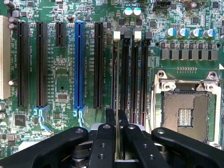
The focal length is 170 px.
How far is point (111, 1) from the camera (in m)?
0.18
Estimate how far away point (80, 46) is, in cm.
17.7
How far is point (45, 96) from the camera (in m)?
0.19
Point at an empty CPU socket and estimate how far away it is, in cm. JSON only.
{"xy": [186, 112], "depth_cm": 18.5}
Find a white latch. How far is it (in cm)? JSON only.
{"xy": [116, 35], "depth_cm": 16.6}
